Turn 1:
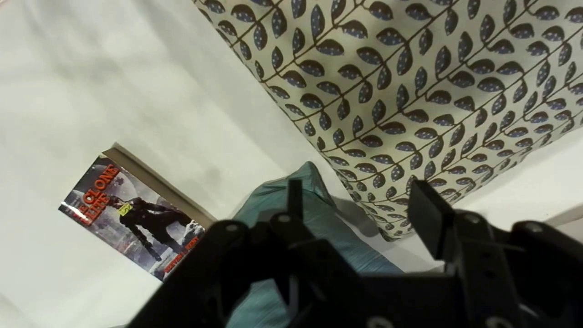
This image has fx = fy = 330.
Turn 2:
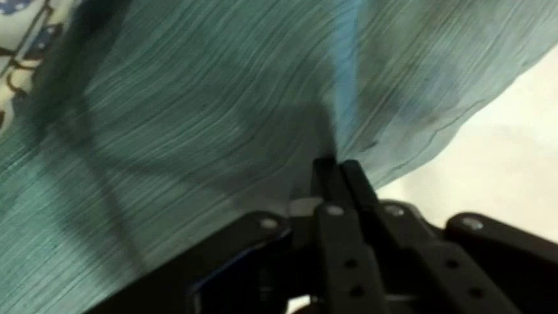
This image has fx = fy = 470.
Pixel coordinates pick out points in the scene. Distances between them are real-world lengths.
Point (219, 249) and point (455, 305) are 5.0 centimetres apart.
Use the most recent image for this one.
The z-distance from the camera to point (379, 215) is 12.9 centimetres.
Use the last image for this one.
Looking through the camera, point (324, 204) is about 13.1 centimetres away.
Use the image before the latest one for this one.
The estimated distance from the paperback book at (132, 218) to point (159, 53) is 21.4 centimetres.
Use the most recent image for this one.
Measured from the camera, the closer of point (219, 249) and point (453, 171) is point (219, 249).
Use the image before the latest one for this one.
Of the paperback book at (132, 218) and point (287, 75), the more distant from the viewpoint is the paperback book at (132, 218).
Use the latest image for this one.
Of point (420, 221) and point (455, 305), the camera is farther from point (420, 221).
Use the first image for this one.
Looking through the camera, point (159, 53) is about 40.3 centimetres away.
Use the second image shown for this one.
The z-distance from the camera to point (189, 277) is 9.9 centimetres.
